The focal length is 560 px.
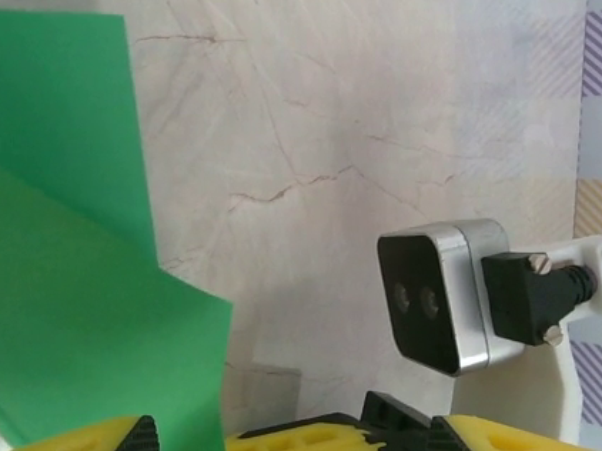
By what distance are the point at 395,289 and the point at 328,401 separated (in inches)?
2.54

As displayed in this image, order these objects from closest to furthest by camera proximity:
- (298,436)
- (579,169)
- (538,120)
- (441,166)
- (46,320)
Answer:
(46,320) → (298,436) → (441,166) → (538,120) → (579,169)

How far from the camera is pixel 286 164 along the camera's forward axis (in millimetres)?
188

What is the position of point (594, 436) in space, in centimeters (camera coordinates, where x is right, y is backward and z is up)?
(31.6, -60.4, -22.7)

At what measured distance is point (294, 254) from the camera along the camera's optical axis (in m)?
0.195

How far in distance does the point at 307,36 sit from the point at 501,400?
0.133m

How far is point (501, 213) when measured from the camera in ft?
1.216

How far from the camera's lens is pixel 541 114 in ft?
1.413

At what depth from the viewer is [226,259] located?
16.8cm

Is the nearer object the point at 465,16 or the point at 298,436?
the point at 298,436

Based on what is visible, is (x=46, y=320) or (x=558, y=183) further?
(x=558, y=183)

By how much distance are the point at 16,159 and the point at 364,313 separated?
15.7cm

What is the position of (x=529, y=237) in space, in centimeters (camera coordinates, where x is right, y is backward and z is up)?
(17.3, -42.6, -0.9)

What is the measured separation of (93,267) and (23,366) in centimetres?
2.6

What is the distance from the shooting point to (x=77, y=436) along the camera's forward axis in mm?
80

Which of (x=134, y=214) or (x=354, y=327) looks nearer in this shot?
(x=134, y=214)

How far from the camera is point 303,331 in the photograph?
20.2cm

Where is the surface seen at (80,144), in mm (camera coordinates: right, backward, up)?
(-50, -126, 18)

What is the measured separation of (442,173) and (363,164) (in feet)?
0.258

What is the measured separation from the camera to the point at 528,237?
0.423m

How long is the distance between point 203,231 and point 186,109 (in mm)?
35

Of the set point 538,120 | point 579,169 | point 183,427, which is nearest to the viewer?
point 183,427

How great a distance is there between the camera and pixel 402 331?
0.179 meters
